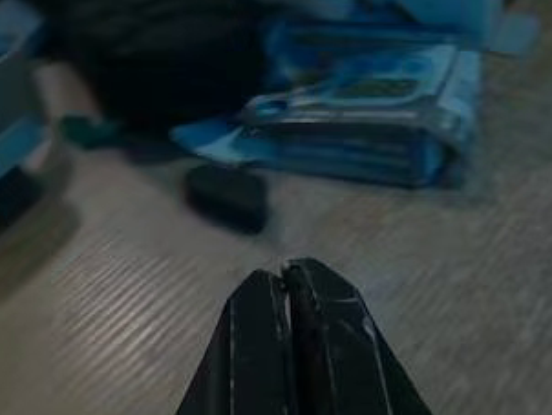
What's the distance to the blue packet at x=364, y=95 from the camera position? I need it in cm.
about 30.0 cm

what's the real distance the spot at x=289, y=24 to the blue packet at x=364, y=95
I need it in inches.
about 1.9 in

